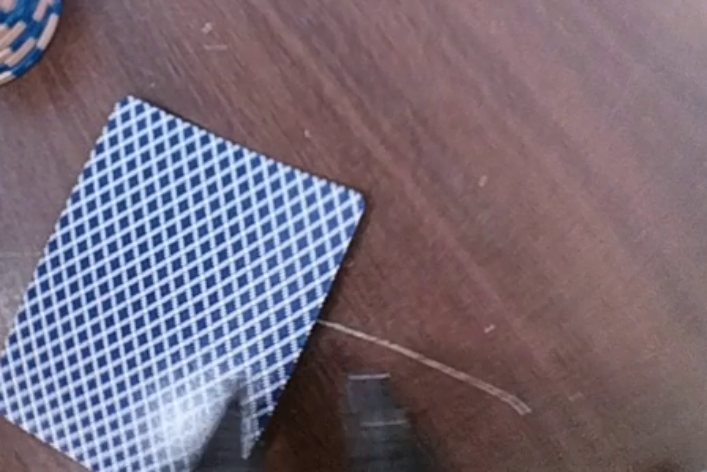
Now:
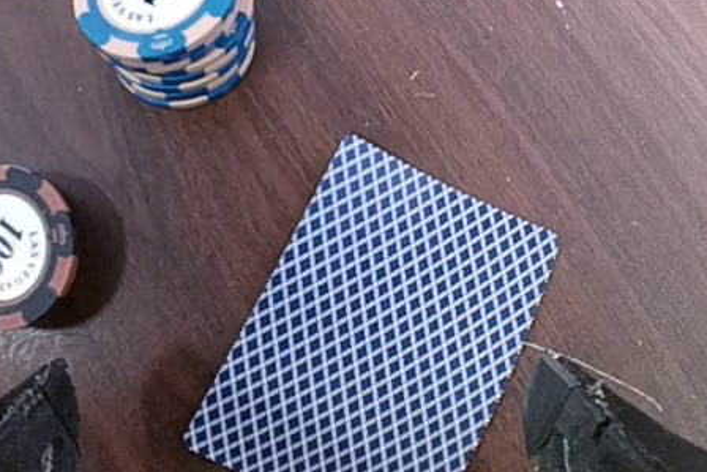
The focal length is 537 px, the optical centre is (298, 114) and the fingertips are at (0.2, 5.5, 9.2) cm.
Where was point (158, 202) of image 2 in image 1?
out of view
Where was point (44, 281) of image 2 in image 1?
out of view
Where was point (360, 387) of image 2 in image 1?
[139, 359]
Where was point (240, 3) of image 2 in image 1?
out of view
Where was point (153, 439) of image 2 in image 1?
out of view
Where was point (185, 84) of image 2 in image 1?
out of view
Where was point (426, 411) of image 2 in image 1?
[205, 390]
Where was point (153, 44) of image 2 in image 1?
out of view
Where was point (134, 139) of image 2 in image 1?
out of view
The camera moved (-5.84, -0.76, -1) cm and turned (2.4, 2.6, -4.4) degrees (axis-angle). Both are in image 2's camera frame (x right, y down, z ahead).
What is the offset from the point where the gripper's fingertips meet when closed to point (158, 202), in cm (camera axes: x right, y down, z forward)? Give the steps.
In image 1: out of view, so can't triangulate
Estimated depth ≈ 12.9 cm
Right of the camera ≈ -3.5 cm
Down from the camera ≈ 2.2 cm
From the fingertips = (right, down, depth) − fingertips = (-3.5, 2.2, 12.9) − (0.2, 5.5, 9.2) = (-3.7, -3.3, 3.7) cm
Between the fingers? no
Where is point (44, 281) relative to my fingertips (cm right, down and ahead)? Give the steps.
In image 1: out of view, so can't triangulate
Estimated depth ≈ 10.8 cm
Right of the camera ≈ -5.7 cm
Down from the camera ≈ 3.8 cm
From the fingertips = (right, down, depth) − fingertips = (-5.7, 3.8, 10.8) − (0.2, 5.5, 9.2) = (-5.9, -1.7, 1.6) cm
Between the fingers? no
